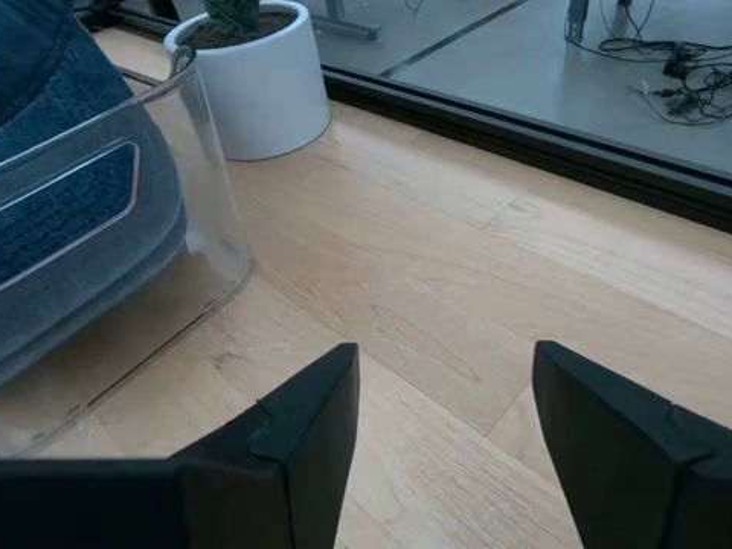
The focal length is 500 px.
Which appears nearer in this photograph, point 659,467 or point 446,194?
point 659,467

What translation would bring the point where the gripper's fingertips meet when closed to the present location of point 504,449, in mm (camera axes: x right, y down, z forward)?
(32, 43, 65)

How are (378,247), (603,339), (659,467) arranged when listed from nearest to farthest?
(659,467)
(603,339)
(378,247)

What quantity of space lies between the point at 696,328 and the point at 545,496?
0.10 m

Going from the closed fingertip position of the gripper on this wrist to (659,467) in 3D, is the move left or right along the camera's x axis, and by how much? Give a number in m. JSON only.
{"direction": "right", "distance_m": 0.020}

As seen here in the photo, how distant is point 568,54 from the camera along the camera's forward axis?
189.9cm

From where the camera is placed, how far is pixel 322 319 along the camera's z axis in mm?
233

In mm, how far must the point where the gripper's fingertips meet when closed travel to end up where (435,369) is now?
97

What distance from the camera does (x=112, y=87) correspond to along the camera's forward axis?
24.9 cm

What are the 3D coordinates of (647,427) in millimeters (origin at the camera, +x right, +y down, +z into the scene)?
(38, 21, 64)

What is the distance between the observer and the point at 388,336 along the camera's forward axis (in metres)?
0.22

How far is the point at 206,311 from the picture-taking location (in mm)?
250

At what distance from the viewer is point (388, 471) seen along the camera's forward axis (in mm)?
175

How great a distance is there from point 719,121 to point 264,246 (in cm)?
169.9

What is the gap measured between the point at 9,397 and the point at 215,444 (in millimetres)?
214

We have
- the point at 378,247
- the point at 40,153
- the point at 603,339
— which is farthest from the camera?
the point at 378,247

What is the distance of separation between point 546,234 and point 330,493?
20.3 cm

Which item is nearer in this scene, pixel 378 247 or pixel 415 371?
pixel 415 371

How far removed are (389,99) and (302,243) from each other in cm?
14.4

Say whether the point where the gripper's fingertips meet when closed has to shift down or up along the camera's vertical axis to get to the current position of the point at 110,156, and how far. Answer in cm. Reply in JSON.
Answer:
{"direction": "up", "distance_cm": 6.1}

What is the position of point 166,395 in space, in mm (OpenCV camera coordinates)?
(-85, 52, 217)

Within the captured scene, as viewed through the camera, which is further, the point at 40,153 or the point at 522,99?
the point at 522,99

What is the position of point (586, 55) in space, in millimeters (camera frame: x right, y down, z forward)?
(862, -856, 1877)

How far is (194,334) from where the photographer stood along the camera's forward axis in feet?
0.79

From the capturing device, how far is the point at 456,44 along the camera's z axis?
83.03 inches

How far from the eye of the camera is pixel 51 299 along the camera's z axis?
0.19m

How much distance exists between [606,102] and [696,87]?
329mm
